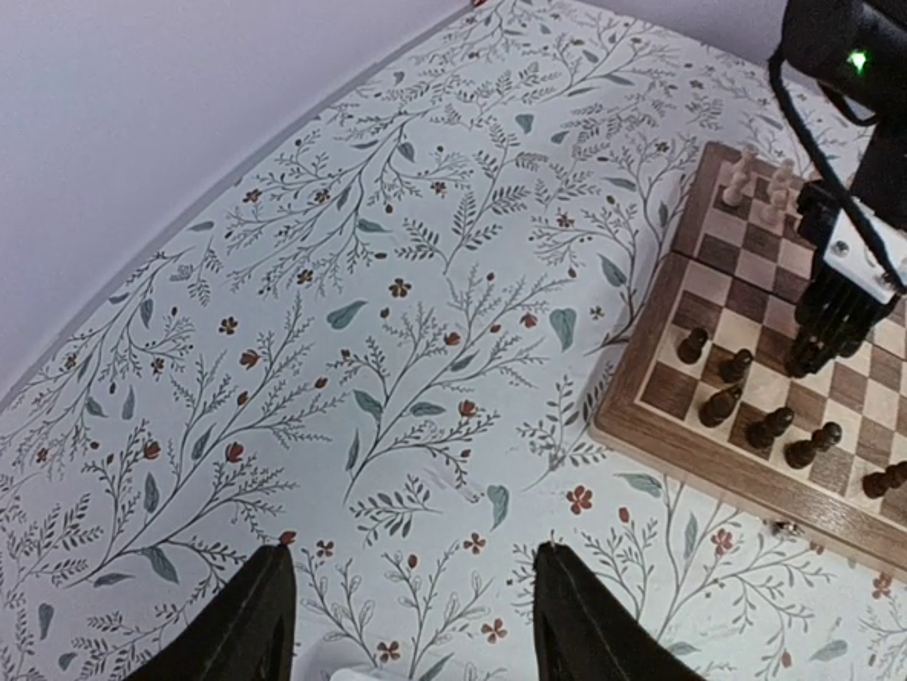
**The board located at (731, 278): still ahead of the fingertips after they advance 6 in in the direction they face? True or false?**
True.

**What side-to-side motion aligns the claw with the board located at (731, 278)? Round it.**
9 in to the right.

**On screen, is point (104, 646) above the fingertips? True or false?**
False.

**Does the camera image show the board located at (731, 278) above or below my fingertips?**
Above.

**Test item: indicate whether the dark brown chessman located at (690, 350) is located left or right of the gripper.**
Right.

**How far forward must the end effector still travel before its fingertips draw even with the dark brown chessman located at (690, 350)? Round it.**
Around 7 in.

